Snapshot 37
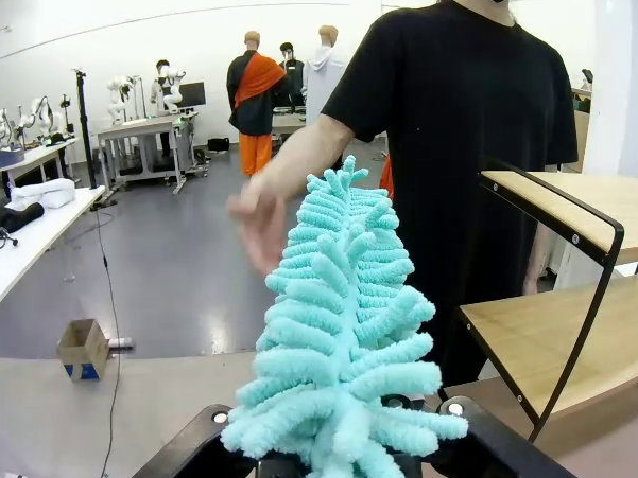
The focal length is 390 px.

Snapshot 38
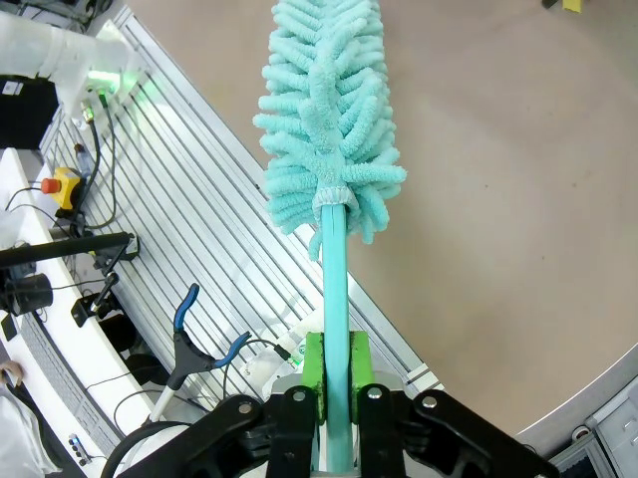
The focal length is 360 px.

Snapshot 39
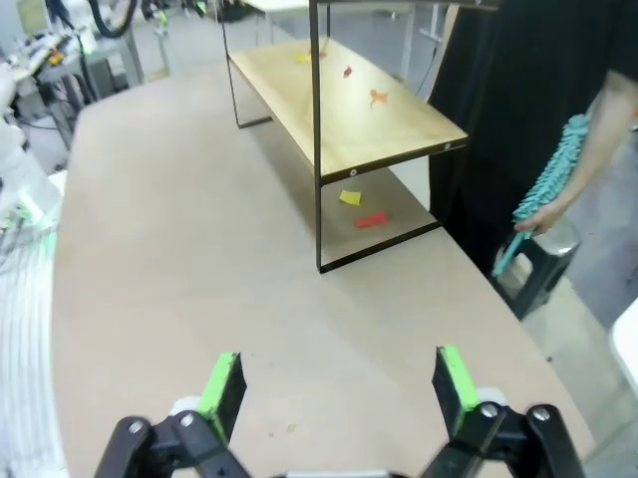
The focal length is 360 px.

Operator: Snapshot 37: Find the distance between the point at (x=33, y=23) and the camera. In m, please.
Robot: 4.25 metres
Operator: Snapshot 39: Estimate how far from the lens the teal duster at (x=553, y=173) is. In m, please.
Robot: 0.57 metres
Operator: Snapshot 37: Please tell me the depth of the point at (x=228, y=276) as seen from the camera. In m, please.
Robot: 2.57 metres
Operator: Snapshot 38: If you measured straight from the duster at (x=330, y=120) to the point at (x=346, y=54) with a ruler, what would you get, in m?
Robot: 0.03 metres
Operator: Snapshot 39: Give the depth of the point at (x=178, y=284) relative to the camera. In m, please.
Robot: 0.46 metres
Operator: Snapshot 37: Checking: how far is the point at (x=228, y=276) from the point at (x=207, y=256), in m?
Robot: 0.36 metres
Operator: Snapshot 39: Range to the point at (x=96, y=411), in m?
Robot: 0.34 metres
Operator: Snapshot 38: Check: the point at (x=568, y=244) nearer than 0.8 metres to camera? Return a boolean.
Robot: true
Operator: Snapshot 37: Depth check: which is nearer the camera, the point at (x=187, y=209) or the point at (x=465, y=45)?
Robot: the point at (x=465, y=45)
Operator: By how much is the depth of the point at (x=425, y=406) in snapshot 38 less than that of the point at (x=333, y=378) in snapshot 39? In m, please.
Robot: 0.29 metres
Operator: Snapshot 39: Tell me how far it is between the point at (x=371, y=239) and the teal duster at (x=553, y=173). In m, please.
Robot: 0.40 metres
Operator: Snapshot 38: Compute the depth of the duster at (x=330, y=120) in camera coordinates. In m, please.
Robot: 0.13 metres
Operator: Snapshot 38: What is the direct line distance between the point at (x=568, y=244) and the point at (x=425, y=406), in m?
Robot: 0.34 metres
